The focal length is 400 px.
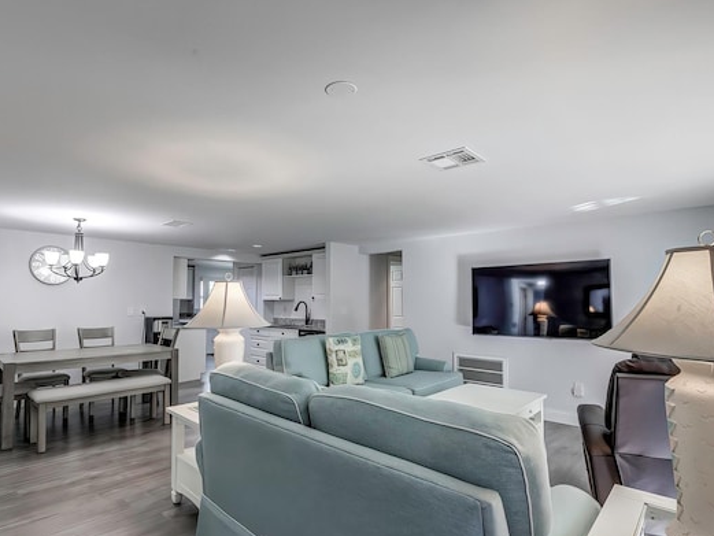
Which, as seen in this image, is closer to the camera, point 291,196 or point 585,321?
point 291,196

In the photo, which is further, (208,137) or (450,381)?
(450,381)

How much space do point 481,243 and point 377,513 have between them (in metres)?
4.65

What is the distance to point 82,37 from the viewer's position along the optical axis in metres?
1.31

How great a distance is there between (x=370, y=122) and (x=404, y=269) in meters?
4.17

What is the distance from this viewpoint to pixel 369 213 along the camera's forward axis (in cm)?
417

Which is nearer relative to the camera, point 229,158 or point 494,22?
point 494,22

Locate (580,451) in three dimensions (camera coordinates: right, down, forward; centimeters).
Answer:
(194, 161, 366)

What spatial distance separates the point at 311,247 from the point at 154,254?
2.55 m

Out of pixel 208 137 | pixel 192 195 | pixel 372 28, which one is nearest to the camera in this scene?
pixel 372 28

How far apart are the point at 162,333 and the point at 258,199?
8.58 ft

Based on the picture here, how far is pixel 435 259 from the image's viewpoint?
19.0 ft

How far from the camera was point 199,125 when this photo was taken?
201cm

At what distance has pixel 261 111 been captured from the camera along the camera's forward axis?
6.19 feet

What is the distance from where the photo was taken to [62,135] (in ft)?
6.67

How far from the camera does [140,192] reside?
124 inches

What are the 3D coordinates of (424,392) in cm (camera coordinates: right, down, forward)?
(63, 119, 387)

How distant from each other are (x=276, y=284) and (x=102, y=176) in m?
4.90

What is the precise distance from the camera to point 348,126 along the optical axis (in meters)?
2.08

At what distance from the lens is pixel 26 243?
4.87 meters

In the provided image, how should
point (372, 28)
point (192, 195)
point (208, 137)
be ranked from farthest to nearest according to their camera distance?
point (192, 195)
point (208, 137)
point (372, 28)

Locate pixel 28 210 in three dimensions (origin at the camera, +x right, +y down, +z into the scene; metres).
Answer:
(-3.24, -0.57, 3.70)

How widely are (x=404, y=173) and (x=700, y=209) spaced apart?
3.14 m
